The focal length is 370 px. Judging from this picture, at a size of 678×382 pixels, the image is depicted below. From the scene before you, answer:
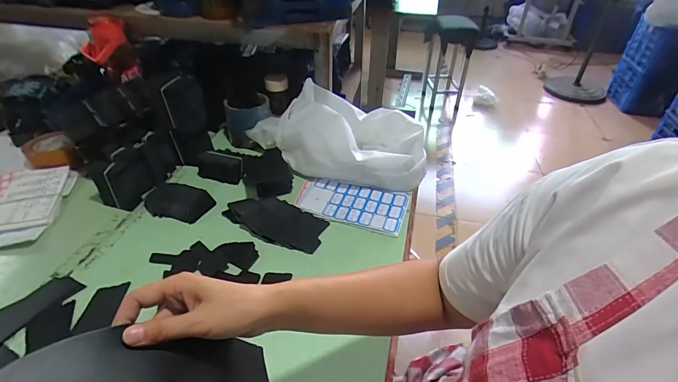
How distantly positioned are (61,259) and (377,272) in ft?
1.840

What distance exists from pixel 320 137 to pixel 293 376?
1.439 feet

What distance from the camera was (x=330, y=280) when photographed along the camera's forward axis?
0.381 m

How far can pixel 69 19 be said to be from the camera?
0.832m

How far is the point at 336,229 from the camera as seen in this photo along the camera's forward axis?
0.682 m

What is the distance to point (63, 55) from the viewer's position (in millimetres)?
1386

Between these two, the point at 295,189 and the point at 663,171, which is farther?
the point at 295,189

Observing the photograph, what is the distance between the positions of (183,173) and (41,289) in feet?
1.068

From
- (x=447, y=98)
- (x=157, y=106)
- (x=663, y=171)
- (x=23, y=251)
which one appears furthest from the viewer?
(x=447, y=98)

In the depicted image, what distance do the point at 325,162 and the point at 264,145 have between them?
0.623 ft

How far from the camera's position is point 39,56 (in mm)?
1345

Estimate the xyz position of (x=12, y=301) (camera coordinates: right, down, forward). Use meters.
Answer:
(-0.503, 0.170, 0.563)

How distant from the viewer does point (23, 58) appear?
1.314m

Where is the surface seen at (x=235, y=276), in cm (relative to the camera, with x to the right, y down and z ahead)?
(-17.0, 14.0, 60.0)

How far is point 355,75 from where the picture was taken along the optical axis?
1298 mm

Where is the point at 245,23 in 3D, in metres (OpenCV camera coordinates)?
(-0.194, -0.347, 0.755)

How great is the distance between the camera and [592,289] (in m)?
0.205

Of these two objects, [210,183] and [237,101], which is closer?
[210,183]

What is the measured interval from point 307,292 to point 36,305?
1.546ft

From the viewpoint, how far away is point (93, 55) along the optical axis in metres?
0.790

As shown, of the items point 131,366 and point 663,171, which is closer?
point 663,171

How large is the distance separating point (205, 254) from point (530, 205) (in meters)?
0.514

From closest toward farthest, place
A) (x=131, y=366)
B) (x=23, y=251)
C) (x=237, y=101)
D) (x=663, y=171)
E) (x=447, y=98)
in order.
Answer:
1. (x=663, y=171)
2. (x=131, y=366)
3. (x=23, y=251)
4. (x=237, y=101)
5. (x=447, y=98)
